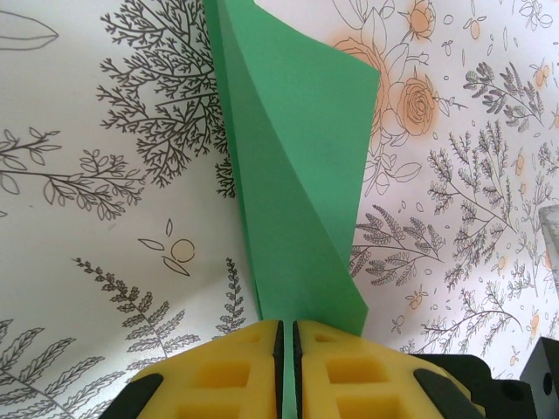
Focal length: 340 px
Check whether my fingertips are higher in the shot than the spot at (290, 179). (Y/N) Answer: N.
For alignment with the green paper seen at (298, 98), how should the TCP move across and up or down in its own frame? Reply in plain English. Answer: The in-plane displacement from the gripper axis to the green paper seen at (298, 98) amounts to 0.3 cm right and 5.5 cm up.
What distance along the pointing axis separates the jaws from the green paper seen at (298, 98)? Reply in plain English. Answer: The forward distance from the fingertips along the approach axis to the green paper seen at (298, 98) is 5.3 cm.
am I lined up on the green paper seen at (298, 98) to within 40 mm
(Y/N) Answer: N
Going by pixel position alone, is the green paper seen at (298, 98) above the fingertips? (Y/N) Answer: Y.
